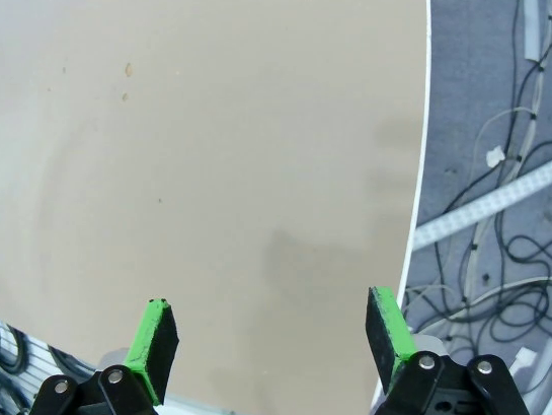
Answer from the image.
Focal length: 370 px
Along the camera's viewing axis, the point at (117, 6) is 26cm out.
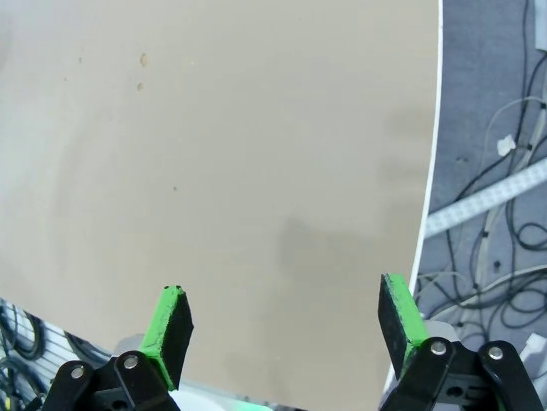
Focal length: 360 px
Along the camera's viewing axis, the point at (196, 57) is 25cm out.
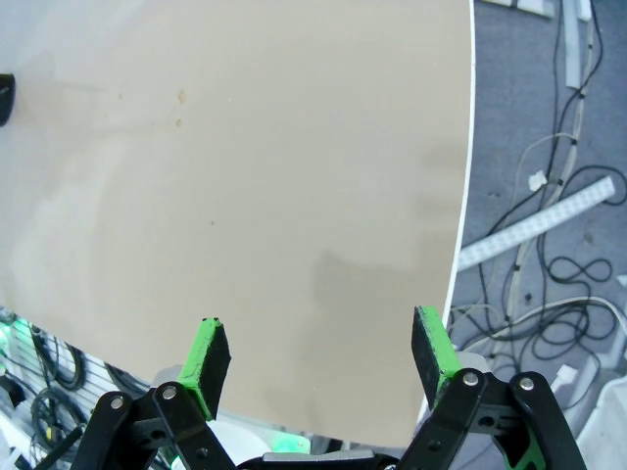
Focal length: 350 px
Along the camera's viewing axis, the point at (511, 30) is 83cm out.
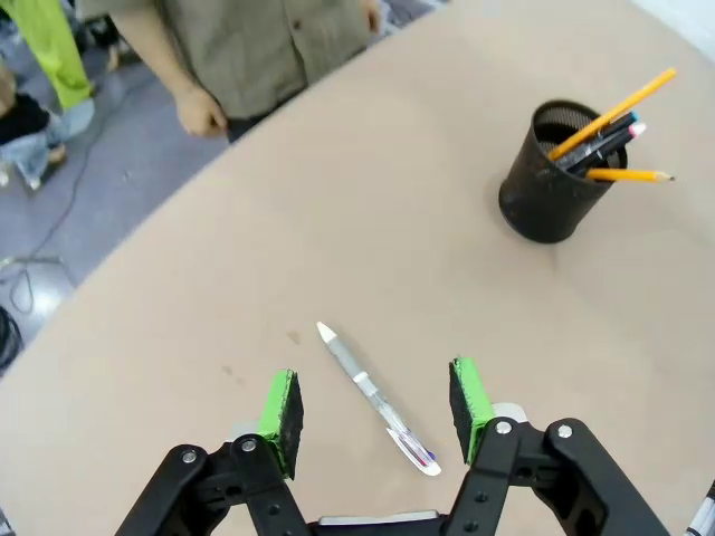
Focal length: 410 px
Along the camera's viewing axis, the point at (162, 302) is 32cm out.
